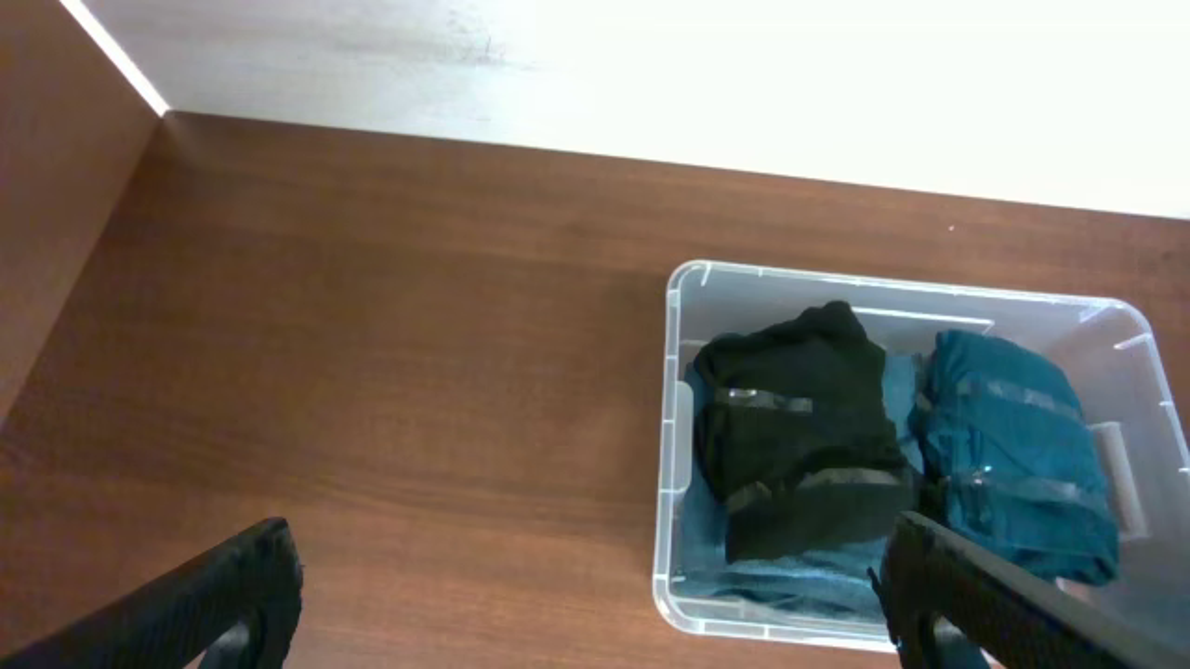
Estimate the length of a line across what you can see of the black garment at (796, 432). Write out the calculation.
True span: about 16.9 cm
Endpoints: (772, 327), (822, 546)
Apparent span = sqrt((822 - 772)^2 + (546 - 327)^2) = 225 px
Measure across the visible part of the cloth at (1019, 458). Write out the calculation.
True span: about 13.0 cm
Endpoints: (939, 478), (1092, 440)
Apparent span = sqrt((1092 - 939)^2 + (478 - 440)^2) = 158 px
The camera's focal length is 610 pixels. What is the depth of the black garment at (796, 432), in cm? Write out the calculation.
Depth = focal length * true span / apparent span = 610 * 16.9 / 225 = 45.8 cm
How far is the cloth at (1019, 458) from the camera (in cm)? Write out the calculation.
Depth = focal length * true span / apparent span = 610 * 13.0 / 158 = 50.2 cm
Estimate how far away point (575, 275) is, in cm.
64.1
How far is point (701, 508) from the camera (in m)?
0.478
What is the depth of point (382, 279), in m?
0.635
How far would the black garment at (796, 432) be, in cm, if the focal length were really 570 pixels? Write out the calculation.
Depth = focal length * true span / apparent span = 570 * 16.9 / 225 = 42.8 cm
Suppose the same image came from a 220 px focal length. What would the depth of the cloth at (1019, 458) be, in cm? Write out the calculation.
Depth = focal length * true span / apparent span = 220 * 13.0 / 158 = 18.1 cm
